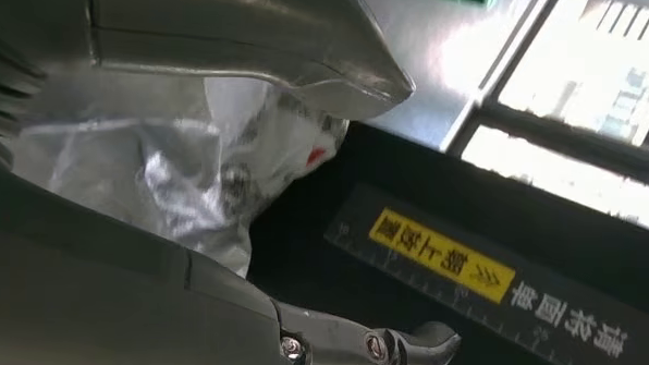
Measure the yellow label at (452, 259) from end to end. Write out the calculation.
Physical span ≈ 9.0 cm
Edges: (375, 221), (508, 287)
Span in pixels = √((508 - 375)² + (287 - 221)²) = 148 px
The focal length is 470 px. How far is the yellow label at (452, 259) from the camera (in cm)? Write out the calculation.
Depth = focal length × physical span / span in pixels = 470 × 9.0 / 148 = 28.6 cm
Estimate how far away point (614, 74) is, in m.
2.89
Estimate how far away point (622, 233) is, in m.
0.27
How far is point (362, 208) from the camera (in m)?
0.31
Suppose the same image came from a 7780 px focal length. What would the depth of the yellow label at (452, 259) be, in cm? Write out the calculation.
Depth = focal length × physical span / span in pixels = 7780 × 9.0 / 148 = 473.1 cm
